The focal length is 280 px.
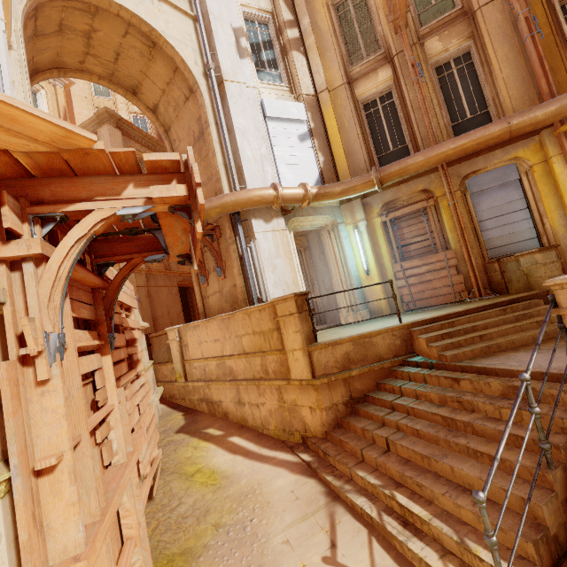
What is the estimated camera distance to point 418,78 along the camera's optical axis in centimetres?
839

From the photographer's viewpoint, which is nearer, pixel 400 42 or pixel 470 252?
pixel 470 252

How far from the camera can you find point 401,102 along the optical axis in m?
8.98

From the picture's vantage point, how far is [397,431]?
476 centimetres

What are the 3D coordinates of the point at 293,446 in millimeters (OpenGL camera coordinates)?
(226, -3604, -6285)

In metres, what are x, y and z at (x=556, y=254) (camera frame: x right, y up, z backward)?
(6.27, 0.66, -6.50)

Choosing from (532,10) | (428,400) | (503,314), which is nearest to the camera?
(428,400)

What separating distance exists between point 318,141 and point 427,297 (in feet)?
20.3

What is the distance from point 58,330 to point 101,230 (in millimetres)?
900

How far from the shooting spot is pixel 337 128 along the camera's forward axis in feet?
31.4

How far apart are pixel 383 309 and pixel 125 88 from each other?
11071 millimetres

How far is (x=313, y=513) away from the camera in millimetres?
4309

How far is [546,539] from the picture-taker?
8.82 ft

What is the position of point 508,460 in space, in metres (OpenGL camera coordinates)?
(2.58, -2.03, -3.26)

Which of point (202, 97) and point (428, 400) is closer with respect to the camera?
point (428, 400)

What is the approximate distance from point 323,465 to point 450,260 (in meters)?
6.49

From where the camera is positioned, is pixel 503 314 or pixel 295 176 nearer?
pixel 503 314

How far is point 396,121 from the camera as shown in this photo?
934 centimetres

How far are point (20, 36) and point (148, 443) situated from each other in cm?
822

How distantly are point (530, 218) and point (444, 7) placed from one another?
23.0 ft

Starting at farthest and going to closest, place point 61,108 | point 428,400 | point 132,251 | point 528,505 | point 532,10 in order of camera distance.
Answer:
1. point 61,108
2. point 532,10
3. point 428,400
4. point 132,251
5. point 528,505

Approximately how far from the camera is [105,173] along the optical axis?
255 cm

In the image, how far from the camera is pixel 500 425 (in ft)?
12.0
